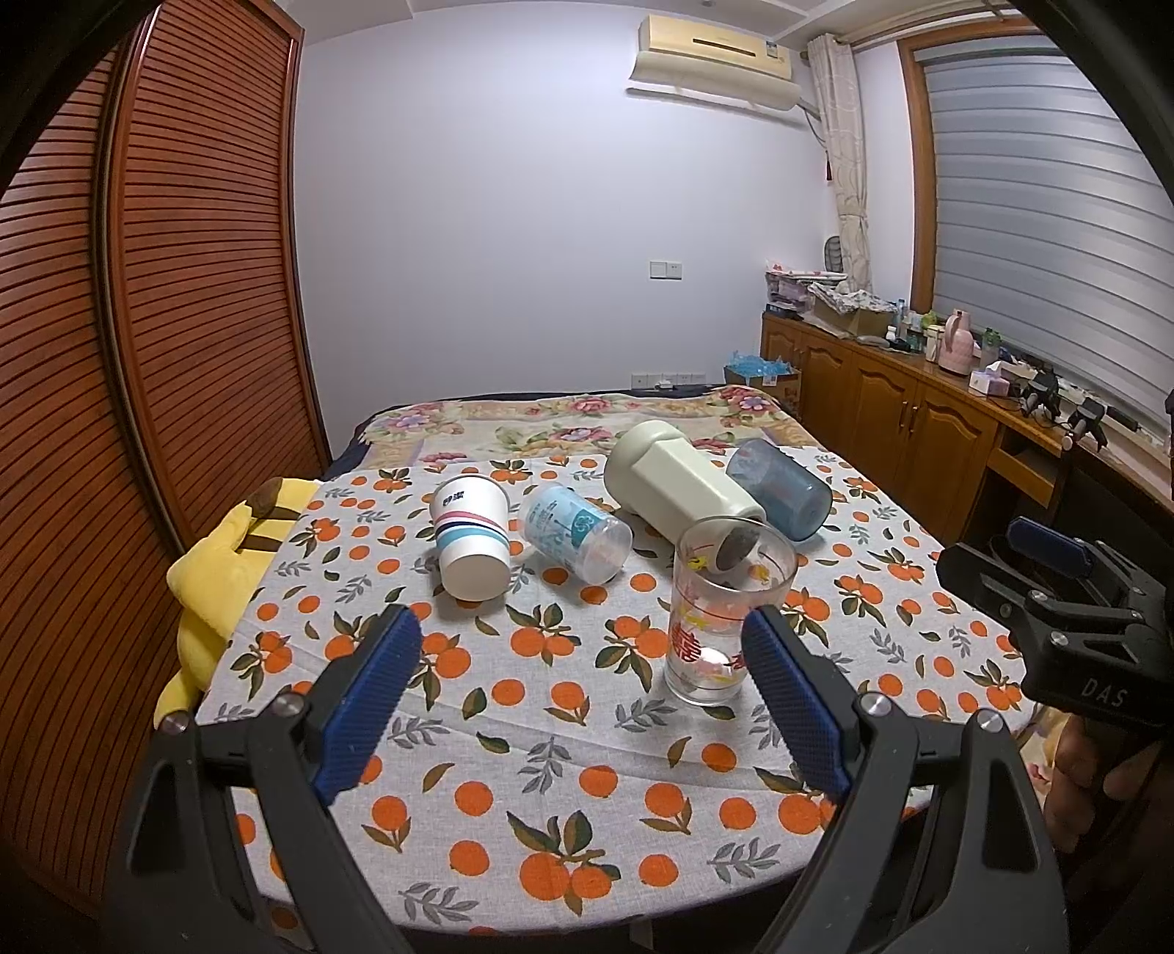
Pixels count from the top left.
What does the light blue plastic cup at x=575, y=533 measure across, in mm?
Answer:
About 53 mm
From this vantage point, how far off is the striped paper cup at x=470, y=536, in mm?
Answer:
About 314 mm
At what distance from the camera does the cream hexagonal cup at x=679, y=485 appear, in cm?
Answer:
About 35.3 cm
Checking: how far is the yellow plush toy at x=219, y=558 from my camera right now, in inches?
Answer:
About 17.1 in
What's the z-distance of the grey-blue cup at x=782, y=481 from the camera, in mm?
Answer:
About 389 mm
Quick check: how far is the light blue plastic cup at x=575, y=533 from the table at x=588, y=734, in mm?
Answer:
About 146 mm
